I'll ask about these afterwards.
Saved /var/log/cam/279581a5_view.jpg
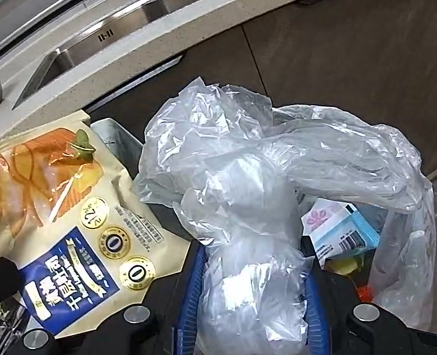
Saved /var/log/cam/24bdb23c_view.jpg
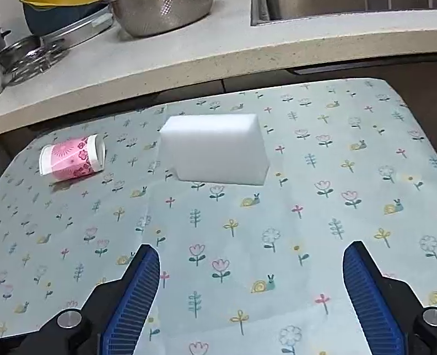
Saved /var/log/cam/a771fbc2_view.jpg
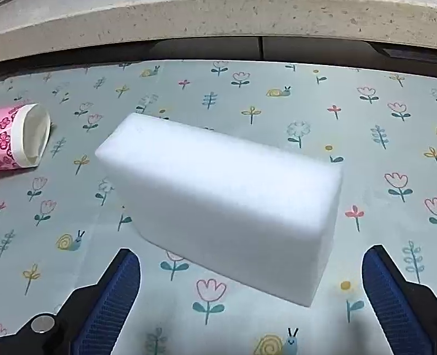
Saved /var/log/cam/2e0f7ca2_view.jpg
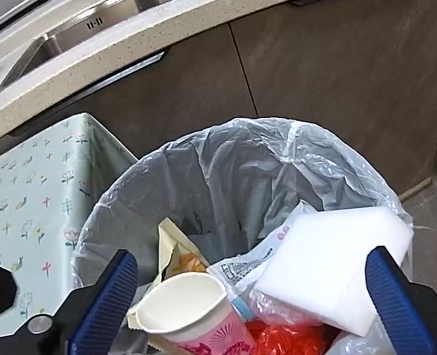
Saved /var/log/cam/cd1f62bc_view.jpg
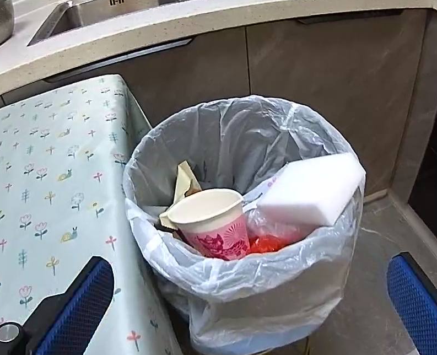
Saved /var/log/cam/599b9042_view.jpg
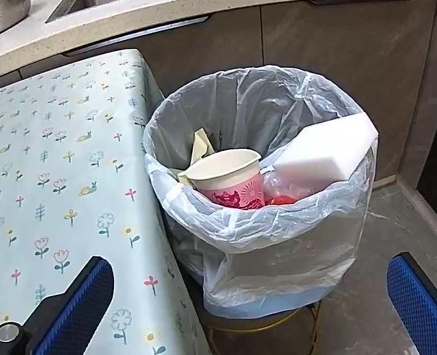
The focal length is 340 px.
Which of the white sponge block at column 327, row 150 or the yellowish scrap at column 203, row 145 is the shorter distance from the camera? The white sponge block
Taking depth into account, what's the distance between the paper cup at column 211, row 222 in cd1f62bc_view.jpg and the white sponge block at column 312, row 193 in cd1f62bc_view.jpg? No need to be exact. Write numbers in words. One hundred millimetres
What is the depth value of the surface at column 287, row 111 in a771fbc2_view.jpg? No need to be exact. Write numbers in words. Two hundred forty-nine millimetres
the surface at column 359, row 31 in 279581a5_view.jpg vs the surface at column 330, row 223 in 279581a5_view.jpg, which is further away The surface at column 359, row 31 in 279581a5_view.jpg
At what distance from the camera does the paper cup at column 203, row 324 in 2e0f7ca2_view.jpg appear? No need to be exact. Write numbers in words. Two hundred thirteen millimetres
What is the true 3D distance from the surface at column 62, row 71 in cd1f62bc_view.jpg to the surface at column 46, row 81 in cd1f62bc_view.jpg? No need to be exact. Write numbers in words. Thirty-eight millimetres
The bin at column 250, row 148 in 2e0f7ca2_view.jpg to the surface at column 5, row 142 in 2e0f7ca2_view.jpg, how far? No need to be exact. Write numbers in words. Four hundred twenty-four millimetres
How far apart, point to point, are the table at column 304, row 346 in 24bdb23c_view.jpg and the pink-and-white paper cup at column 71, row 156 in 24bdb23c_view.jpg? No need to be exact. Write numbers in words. Three hundred sixty-five millimetres
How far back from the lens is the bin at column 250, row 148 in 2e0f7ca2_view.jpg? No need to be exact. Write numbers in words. Three hundred nineteen millimetres
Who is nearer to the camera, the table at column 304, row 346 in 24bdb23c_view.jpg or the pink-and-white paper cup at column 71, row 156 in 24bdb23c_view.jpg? The table
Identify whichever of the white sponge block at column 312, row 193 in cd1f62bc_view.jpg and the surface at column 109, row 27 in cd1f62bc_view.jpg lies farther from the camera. The surface at column 109, row 27 in cd1f62bc_view.jpg
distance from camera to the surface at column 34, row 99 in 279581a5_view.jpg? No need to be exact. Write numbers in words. Five hundred thirty-eight millimetres
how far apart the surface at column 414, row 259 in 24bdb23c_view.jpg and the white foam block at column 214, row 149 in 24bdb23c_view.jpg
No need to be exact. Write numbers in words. Two hundred nine millimetres
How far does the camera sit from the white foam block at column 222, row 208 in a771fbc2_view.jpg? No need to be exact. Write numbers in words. One hundred nineteen millimetres
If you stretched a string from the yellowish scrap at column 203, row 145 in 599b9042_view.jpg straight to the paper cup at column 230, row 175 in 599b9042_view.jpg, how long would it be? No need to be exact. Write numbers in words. One hundred twenty-eight millimetres
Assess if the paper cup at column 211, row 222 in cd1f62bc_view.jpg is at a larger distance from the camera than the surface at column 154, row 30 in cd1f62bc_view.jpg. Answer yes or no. No
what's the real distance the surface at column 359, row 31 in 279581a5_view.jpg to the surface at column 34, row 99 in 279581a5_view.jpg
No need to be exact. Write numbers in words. Six hundred twenty-four millimetres
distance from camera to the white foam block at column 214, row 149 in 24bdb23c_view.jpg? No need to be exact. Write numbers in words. Three hundred thirty-five millimetres
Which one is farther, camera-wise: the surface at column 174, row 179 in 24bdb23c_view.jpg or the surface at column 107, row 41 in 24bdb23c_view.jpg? The surface at column 107, row 41 in 24bdb23c_view.jpg
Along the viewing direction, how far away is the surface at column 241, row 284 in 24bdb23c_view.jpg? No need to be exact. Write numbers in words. Two hundred sixty-seven millimetres
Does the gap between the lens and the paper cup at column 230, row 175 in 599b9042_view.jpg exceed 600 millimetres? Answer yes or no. No
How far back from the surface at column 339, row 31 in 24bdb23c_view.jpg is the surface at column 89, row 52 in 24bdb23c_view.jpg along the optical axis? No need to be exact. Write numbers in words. Two hundred seventy-four millimetres
